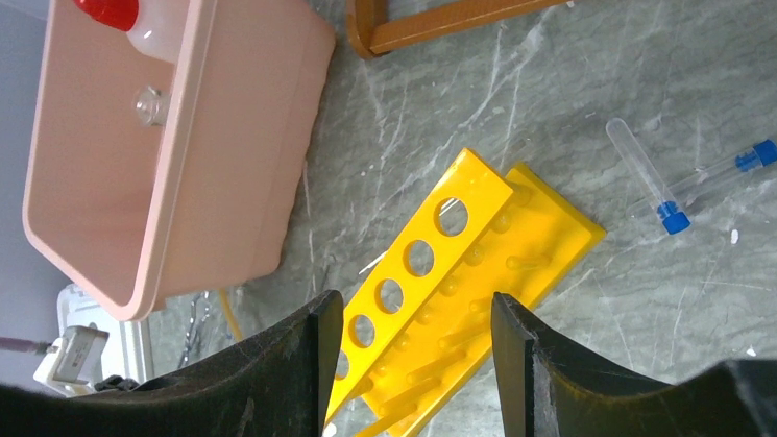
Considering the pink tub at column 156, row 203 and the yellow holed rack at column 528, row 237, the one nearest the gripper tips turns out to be the yellow holed rack.
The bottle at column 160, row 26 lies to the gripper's left.
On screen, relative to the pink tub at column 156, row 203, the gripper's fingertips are lower.
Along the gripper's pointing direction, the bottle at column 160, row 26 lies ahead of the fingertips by 300 millimeters.
